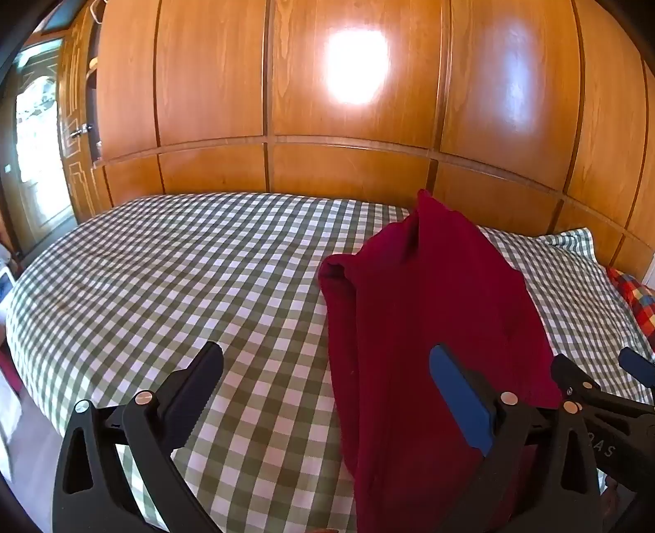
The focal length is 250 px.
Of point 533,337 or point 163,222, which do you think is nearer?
point 533,337

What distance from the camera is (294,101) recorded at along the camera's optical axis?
0.53m

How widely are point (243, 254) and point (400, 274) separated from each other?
23.0 cm

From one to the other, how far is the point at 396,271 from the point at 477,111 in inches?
18.43

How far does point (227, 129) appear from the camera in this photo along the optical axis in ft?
1.97

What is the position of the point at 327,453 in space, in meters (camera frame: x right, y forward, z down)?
(0.000, 0.154, 0.139)

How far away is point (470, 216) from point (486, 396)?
0.62m

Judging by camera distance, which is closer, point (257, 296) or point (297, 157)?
point (257, 296)

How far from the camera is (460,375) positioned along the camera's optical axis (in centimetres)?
7.8

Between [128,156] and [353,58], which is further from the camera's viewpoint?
[128,156]

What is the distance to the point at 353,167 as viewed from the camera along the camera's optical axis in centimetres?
59.6

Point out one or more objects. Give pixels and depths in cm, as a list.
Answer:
- bedsheet (161, 267): 33.3 cm

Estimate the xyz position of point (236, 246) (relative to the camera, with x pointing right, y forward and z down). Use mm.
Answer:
(-144, 388, -32)

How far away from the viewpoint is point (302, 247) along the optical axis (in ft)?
1.30

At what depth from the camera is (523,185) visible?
0.49m

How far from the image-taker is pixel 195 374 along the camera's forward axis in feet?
0.26

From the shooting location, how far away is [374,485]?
0.390 ft

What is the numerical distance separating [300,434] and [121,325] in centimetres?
25.1
